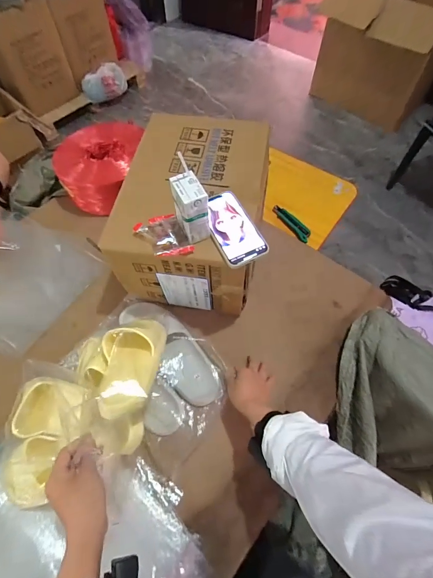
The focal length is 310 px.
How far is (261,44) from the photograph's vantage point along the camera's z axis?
87.17 inches

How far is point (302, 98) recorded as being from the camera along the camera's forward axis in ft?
6.43

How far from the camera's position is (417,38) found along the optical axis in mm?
1390

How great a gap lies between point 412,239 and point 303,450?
1402 mm

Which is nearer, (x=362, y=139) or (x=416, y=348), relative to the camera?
(x=416, y=348)

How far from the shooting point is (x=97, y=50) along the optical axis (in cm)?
179.9

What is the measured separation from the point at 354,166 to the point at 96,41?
163.6cm

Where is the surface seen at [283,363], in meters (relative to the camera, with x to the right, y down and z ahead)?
(0.152, 0.169, 0.711)

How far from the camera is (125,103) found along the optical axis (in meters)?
1.96

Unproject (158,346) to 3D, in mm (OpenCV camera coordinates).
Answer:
(-109, 108, 593)

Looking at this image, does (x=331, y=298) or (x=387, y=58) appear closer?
(x=331, y=298)

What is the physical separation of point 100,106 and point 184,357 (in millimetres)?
1916

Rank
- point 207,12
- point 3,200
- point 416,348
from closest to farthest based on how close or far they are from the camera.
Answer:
1. point 416,348
2. point 3,200
3. point 207,12

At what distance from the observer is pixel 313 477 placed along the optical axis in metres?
0.37

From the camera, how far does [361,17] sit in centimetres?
176.2

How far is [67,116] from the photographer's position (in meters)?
1.92

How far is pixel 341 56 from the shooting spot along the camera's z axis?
1662 millimetres

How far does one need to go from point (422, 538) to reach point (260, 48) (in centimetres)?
271.4

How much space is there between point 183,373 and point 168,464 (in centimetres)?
17.7

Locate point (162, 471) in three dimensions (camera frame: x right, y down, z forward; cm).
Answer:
(-10.6, 36.0, 61.9)

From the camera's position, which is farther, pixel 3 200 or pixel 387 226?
pixel 387 226

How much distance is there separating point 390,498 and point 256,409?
268mm

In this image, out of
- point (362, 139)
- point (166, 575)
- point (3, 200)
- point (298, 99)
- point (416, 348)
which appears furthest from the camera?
point (298, 99)
